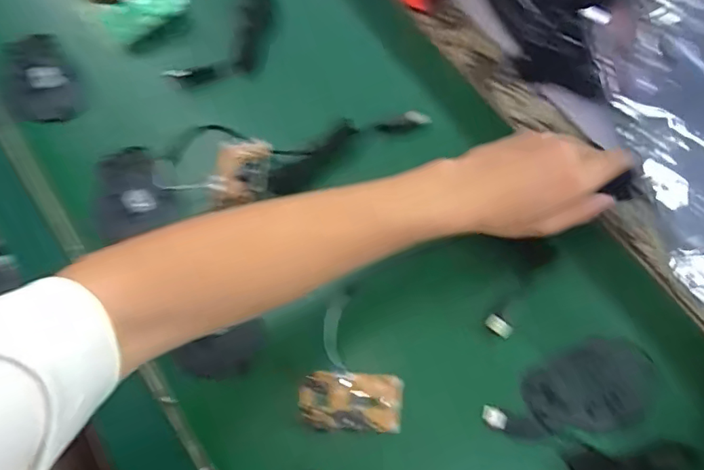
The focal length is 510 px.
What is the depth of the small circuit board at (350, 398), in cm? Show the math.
Opposite edges: (297, 399), (402, 404)
Actual size ≈ 8.7 cm
Size in pixels = √((402 − 297)² + (404 − 399)²) = 105 px
Depth = focal length × actual size ÷ size in pixels = 510 × 8.7 ÷ 105 = 42.3 cm
